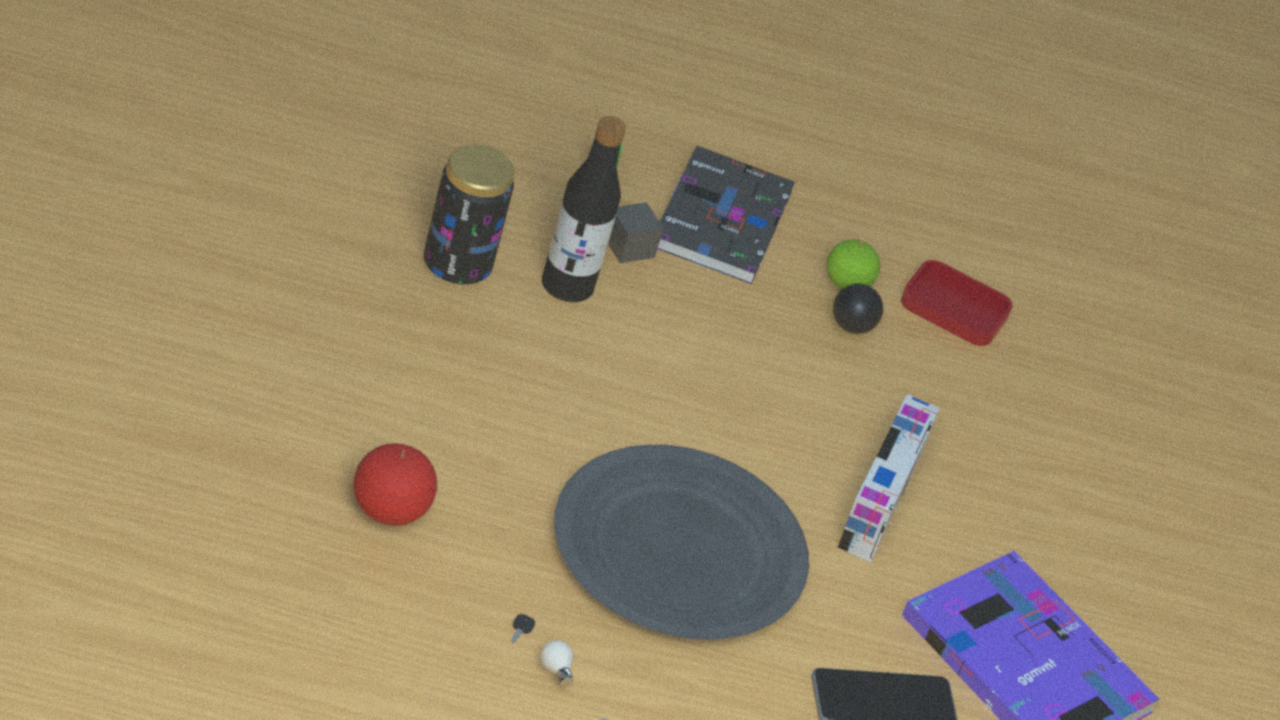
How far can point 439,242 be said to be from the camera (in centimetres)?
353.8

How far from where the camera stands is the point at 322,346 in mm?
3458

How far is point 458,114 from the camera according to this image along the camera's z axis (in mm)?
3779

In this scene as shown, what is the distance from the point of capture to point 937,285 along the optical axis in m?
3.743

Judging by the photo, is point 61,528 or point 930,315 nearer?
point 61,528

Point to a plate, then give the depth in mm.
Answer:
(681,541), 3363 mm

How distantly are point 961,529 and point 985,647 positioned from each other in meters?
0.185

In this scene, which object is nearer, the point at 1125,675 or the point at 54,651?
the point at 54,651

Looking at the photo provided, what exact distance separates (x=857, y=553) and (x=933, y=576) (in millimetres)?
83

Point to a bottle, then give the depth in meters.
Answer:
(586, 218), 3.508 meters

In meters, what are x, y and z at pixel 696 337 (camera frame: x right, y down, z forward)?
(0.062, -0.025, 3.596)

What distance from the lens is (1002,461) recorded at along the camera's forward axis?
3.561m

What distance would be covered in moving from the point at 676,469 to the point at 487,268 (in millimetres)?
328

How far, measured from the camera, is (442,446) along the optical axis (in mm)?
3391

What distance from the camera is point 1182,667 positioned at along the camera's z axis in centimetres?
339.7

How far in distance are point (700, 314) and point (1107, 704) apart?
0.650m

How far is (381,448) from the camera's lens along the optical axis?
3.270m

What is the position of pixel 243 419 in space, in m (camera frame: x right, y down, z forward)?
(-0.405, 0.061, 3.356)

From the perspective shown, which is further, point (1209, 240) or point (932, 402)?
point (1209, 240)
